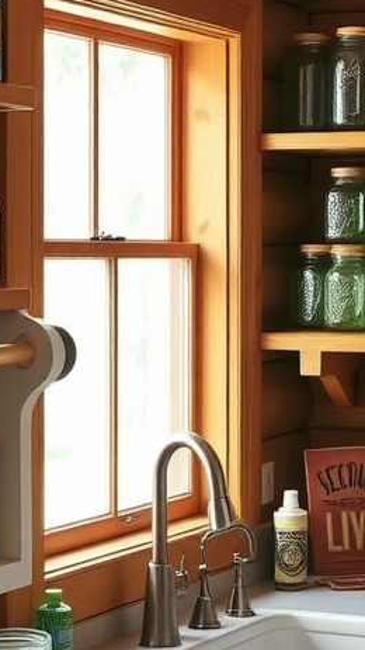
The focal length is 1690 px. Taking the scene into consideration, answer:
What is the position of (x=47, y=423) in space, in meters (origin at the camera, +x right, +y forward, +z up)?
(-0.24, 3.04, -0.18)

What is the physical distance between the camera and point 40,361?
2.30 metres

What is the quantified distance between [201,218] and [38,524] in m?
1.02

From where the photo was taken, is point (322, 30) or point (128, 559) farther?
point (322, 30)

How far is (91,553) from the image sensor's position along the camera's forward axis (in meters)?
3.11

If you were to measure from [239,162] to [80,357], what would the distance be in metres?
0.64

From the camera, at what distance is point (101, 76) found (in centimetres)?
327

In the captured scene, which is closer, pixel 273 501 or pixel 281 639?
pixel 281 639

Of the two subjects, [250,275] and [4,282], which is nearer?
[4,282]

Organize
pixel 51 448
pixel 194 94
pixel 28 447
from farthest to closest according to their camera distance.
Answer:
pixel 194 94, pixel 51 448, pixel 28 447

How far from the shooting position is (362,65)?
12.1 ft

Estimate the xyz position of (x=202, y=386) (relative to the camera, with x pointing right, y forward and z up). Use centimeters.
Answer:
(4, 363, -13)

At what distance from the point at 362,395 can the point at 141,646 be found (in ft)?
3.80

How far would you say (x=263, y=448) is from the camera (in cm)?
378

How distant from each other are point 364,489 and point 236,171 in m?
0.75

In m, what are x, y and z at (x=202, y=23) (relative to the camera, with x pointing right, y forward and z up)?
(0.04, 3.39, 0.60)

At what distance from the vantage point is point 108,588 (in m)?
3.07

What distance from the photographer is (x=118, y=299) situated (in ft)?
10.9

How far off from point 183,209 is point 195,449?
920 mm

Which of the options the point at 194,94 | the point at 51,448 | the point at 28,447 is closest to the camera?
the point at 28,447

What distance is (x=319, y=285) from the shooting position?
12.4ft

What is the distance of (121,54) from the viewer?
132 inches

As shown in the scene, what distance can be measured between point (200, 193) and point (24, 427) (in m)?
1.37
